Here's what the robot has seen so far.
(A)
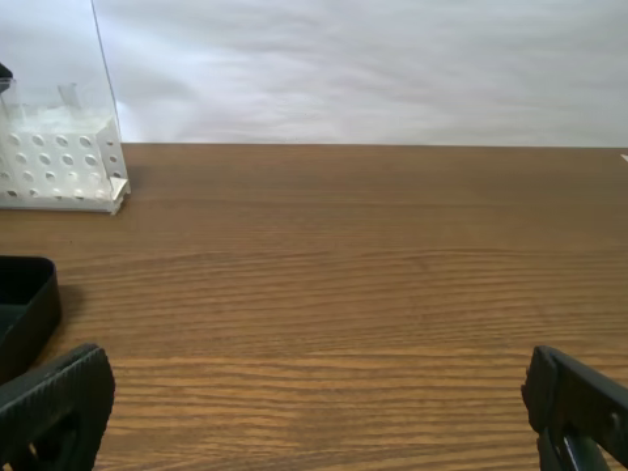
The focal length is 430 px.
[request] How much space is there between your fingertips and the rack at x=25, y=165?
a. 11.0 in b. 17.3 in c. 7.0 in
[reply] b.
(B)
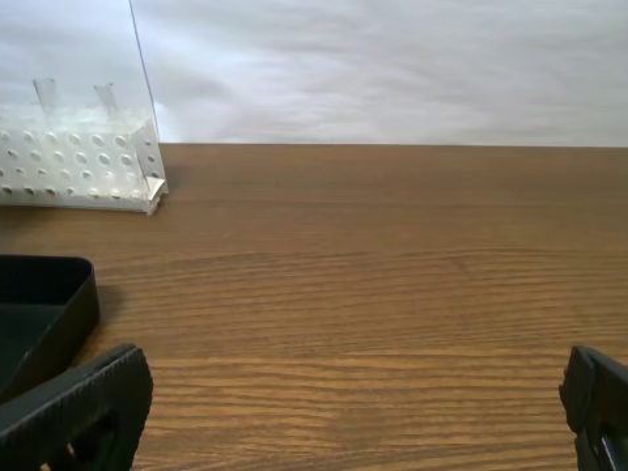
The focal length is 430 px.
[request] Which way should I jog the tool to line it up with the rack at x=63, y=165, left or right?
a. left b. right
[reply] a.
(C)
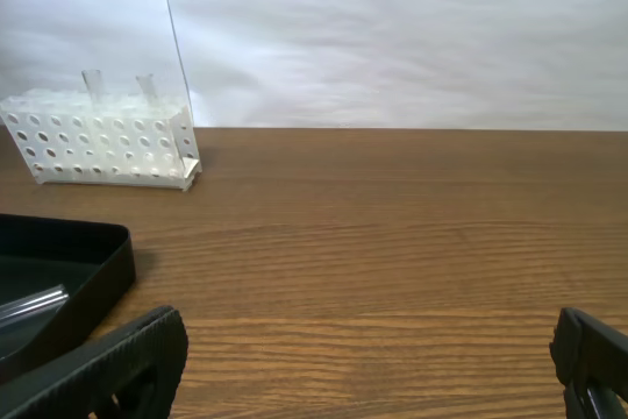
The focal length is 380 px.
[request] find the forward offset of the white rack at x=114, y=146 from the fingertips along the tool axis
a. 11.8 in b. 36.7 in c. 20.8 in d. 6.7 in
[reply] a.
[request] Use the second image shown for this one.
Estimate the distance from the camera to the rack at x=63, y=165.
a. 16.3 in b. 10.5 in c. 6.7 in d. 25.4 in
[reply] a.
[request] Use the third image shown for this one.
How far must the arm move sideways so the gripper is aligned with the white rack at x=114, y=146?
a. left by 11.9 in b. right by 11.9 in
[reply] a.
